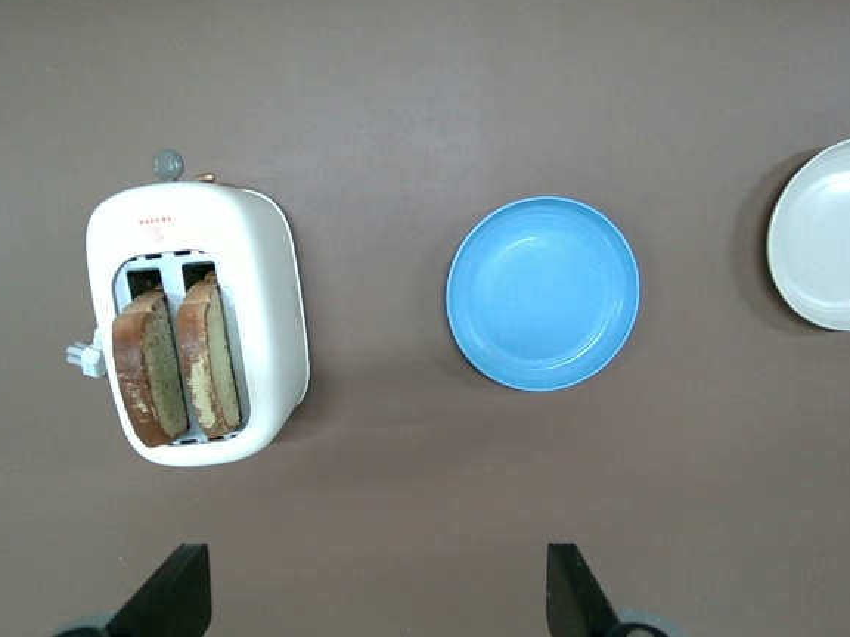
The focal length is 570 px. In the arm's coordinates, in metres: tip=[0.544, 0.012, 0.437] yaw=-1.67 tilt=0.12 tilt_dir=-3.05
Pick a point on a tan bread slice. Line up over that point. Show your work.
Tan bread slice: at (143, 347)
Going straight down, the gripper lands at: (396, 312)
Offset right in the image ~ -0.167 m
Offset up in the image ~ 0.015 m, after correcting for the viewing angle (in raw pixels, the point is below the landing spot)
Image right, in the arm's axes = (cos(yaw), sin(yaw)) = (cos(-1.67), sin(-1.67)) = (-0.099, -0.995)
Image up, in the arm's axes = (-sin(yaw), cos(yaw)) = (0.995, -0.099)
Move = offset right * image right + offset up * image up = -0.167 * (-0.099, -0.995) + 0.015 * (0.995, -0.099) = (0.031, 0.165) m
New position = tip + move = (0.544, 0.012) + (0.031, 0.165) = (0.575, 0.177) m
Length of the move = sqrt(0.031**2 + 0.165**2) = 0.168 m
Lined up before moving (within 0.02 m)? 0.168 >= 0.02, so no
